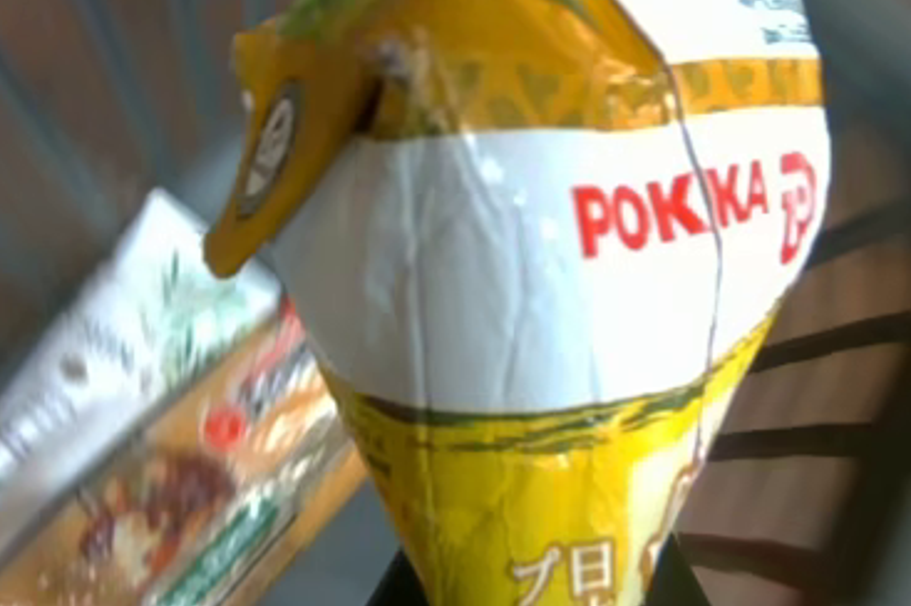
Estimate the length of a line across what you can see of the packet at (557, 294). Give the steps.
Physical span: about 4.6 cm
Opposite edges: (247, 153), (737, 376)
Apparent span = sqrt((737 - 247)^2 + (376 - 153)^2) = 538 px
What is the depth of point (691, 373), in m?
0.062
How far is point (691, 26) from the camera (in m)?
0.065
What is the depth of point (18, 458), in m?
0.306
